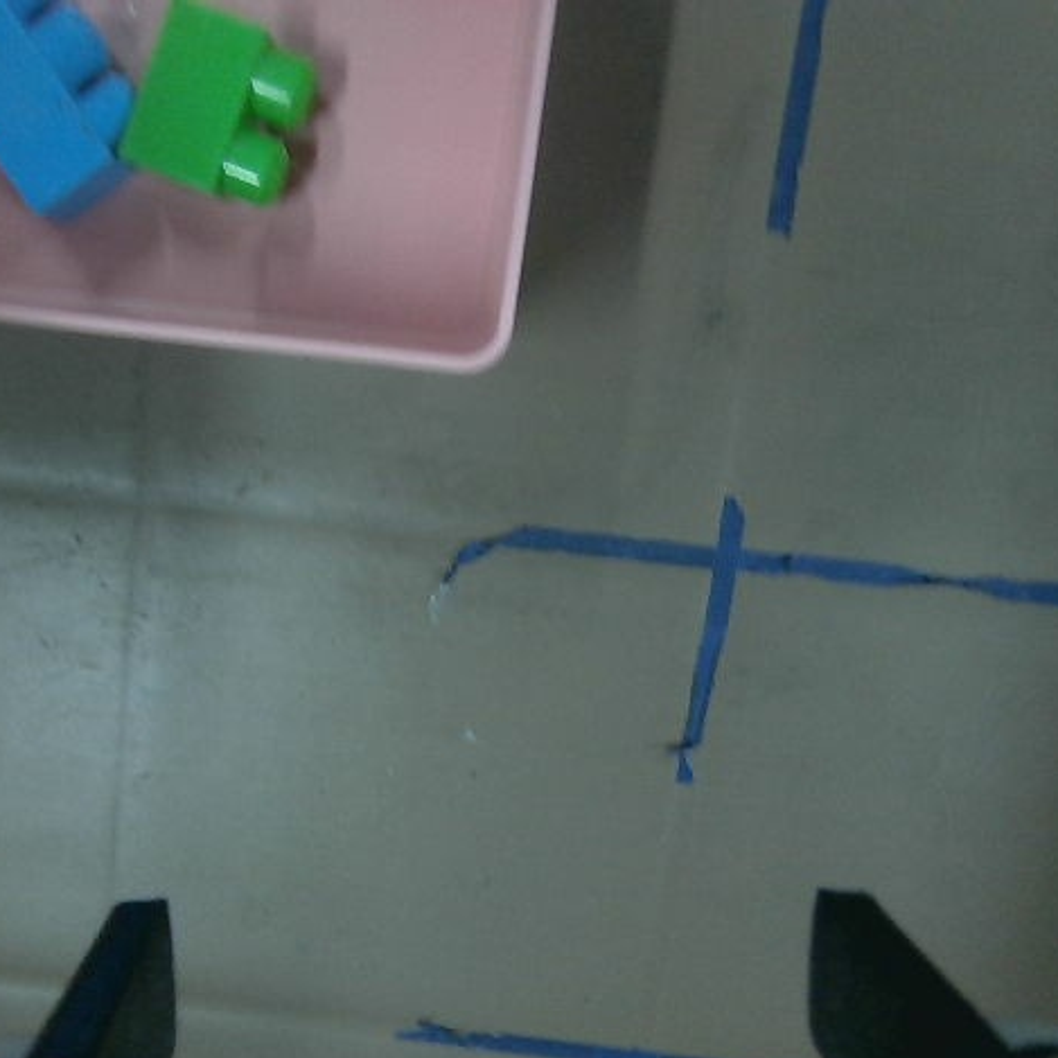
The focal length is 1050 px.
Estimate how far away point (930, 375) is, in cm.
42.7
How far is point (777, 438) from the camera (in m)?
0.434
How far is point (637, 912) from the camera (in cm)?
47.4
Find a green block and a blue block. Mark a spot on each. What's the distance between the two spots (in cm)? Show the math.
Green block: at (219, 95), depth ≈ 38.9 cm
Blue block: at (25, 66), depth ≈ 39.1 cm
Gap in the image plane ≈ 7.4 cm
Depth gap = 39.1 - 38.9 = 0.2 cm
Straight-line distance = sqrt(gap in the image plane^2 + depth gap^2) = sqrt(7.4^2 + 0.2^2) = 7.4 cm
